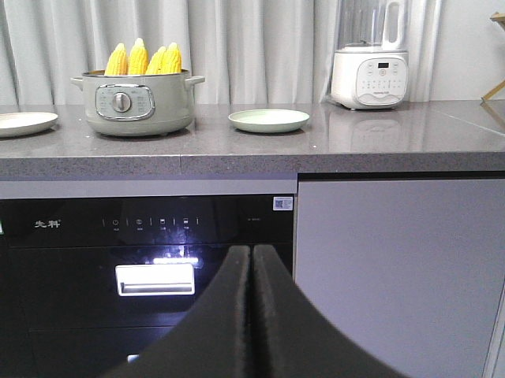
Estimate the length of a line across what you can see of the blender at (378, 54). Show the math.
Actual size ≈ 20.7 cm
Edge pixels: (334, 54), (407, 54)
Apparent size = 407 − 334 = 73 px
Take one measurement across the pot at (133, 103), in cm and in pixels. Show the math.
Actual size ≈ 24.2 cm
Edge pixels: (84, 103), (193, 103)
Apparent size = 193 − 84 = 109 px
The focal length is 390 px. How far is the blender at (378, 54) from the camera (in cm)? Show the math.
Depth = focal length × actual size ÷ apparent size = 390 × 20.7 ÷ 73 = 110.6 cm
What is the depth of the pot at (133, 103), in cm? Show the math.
Depth = focal length × actual size ÷ apparent size = 390 × 24.2 ÷ 109 = 86.6 cm
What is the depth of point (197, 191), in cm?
79.7
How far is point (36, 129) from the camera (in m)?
0.913
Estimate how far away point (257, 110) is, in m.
1.051
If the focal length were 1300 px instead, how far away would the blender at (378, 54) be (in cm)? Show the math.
Depth = focal length × actual size ÷ apparent size = 1300 × 20.7 ÷ 73 = 368.6 cm
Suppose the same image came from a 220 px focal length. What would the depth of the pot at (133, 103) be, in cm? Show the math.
Depth = focal length × actual size ÷ apparent size = 220 × 24.2 ÷ 109 = 48.8 cm
